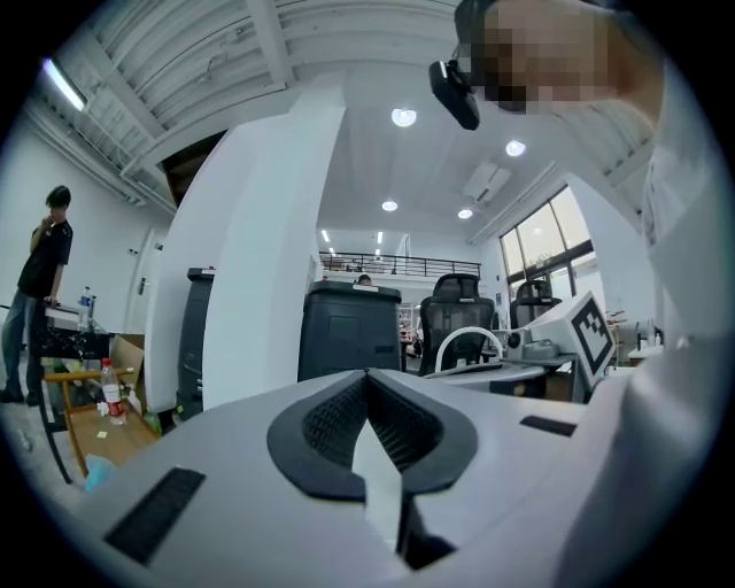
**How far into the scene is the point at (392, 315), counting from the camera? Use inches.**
Roughly 36.2 in from the viewpoint.

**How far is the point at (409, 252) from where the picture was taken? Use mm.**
The camera is 6560 mm from the point at (409, 252).

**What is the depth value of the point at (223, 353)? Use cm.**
Close to 36.8 cm.

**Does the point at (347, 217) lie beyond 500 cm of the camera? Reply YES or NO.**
YES

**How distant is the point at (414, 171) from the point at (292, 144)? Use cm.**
They're about 516.7 cm apart.

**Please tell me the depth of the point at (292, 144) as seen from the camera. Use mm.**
Depth: 541 mm.

